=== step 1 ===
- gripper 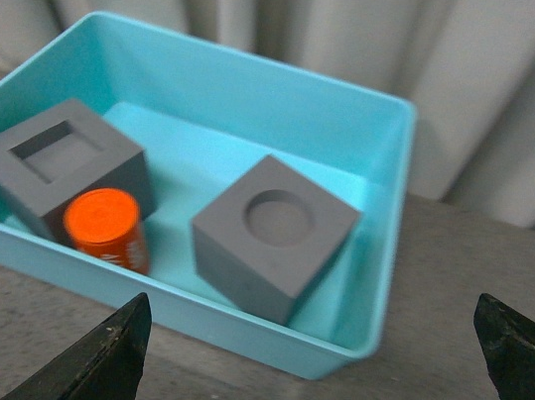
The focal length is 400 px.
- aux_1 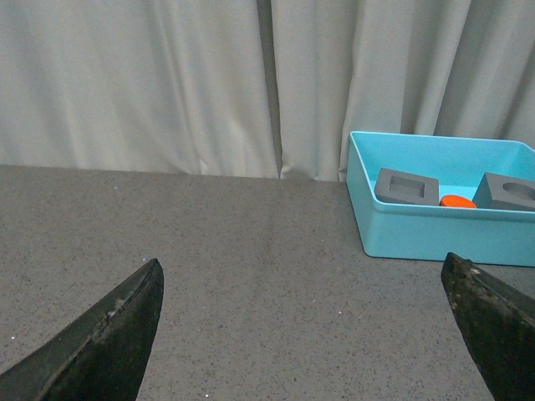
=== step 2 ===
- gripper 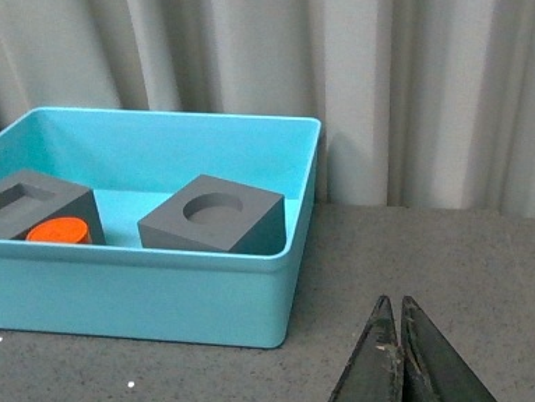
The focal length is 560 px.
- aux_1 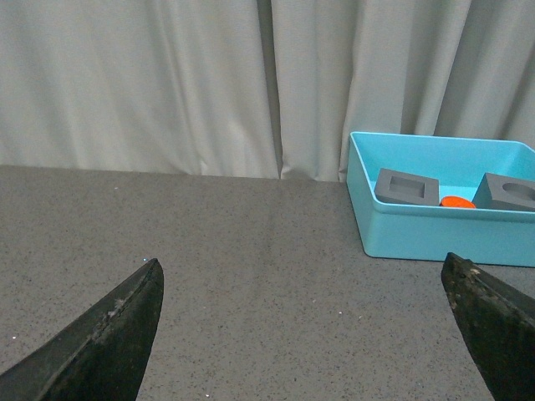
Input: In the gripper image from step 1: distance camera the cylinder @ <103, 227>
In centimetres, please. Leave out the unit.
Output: 25.9
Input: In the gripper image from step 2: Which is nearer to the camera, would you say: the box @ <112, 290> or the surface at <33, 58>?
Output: box @ <112, 290>
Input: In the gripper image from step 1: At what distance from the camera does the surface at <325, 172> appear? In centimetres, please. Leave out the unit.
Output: 42.5
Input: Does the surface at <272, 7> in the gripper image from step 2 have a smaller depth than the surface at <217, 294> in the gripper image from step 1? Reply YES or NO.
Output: NO.
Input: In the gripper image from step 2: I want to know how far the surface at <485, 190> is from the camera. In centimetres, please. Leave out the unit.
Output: 62.1
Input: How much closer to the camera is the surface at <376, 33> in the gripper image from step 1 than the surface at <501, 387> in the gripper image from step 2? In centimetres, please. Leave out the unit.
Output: 6.6
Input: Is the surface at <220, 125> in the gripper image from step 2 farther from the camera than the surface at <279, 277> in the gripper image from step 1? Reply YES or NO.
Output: YES.
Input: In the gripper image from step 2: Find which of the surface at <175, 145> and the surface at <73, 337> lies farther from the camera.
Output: surface at <175, 145>
